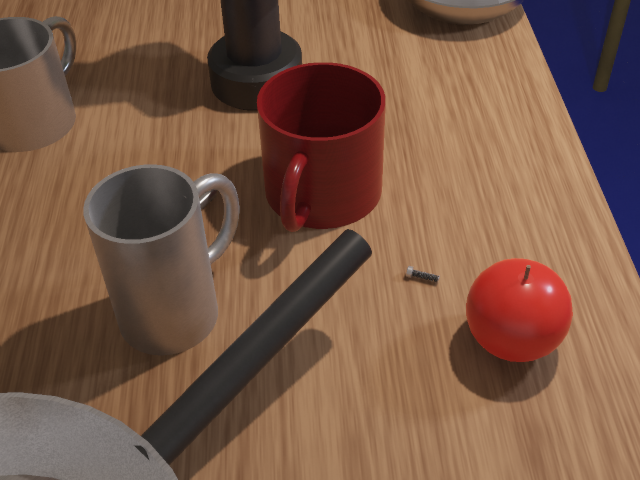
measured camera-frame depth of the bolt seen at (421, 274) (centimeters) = 56.7
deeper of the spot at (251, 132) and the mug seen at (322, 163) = spot at (251, 132)
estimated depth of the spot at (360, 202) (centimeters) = 60.0
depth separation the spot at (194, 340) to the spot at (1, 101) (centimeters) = 10.5
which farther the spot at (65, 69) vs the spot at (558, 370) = spot at (65, 69)
